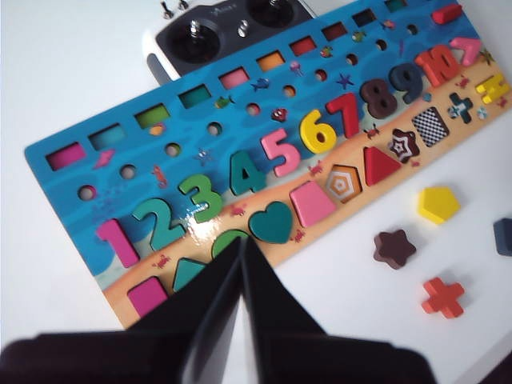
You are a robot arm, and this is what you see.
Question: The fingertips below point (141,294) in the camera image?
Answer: no

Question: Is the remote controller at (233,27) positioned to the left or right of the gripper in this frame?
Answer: left

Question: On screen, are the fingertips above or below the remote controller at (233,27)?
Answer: below

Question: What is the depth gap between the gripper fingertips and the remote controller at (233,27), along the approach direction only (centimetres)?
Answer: 26.9

